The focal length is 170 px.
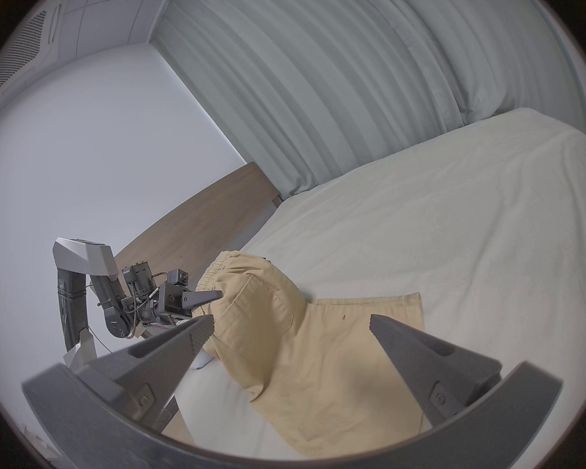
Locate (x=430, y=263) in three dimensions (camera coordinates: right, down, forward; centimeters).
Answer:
(25.8, 5.5, 26.1)

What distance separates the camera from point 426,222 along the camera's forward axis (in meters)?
0.343

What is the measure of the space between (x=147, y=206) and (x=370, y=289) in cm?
122.8

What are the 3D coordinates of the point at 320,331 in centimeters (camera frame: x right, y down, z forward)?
(5.4, 18.7, 29.9)

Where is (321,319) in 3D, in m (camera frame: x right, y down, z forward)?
(0.058, 0.171, 0.316)

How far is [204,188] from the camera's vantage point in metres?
1.146

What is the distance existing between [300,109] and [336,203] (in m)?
0.740

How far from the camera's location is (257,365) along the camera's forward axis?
0.835 ft

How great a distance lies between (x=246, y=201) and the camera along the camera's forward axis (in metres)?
1.304

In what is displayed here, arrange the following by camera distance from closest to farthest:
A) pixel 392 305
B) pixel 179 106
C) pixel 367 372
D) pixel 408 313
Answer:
pixel 367 372 → pixel 408 313 → pixel 392 305 → pixel 179 106

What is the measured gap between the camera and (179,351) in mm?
55

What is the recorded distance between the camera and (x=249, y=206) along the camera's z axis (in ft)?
4.303

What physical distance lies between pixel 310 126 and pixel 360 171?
471mm

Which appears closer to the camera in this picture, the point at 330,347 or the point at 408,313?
the point at 408,313

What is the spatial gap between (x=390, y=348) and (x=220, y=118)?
1697 millimetres

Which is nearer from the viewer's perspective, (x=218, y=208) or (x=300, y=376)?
(x=300, y=376)

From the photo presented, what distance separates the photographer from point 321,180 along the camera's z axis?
1.307m

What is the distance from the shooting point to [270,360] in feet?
0.911

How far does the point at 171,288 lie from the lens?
9.24 inches

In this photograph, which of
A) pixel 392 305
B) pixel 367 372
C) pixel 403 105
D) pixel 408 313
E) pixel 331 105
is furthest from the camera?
pixel 331 105

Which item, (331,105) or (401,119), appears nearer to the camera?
(401,119)

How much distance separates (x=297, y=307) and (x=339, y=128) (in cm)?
112.7

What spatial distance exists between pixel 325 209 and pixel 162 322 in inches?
29.44
